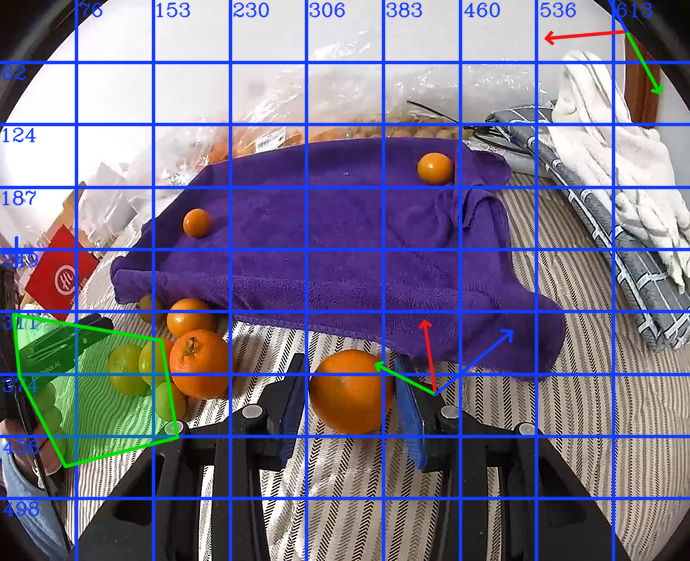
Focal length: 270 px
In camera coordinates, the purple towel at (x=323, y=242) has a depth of 7.9 inches.
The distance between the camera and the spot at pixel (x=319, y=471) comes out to 4.2 inches.
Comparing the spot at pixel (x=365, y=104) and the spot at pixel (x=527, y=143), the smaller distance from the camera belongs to the spot at pixel (x=527, y=143).
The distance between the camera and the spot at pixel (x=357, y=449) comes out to 4.4 inches.
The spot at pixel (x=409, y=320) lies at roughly 4.9 inches from the camera.
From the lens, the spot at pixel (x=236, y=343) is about 6.4 inches away.
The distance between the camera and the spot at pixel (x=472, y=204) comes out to 6.2 inches.
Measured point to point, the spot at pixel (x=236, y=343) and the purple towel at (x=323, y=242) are 3.9 inches apart.
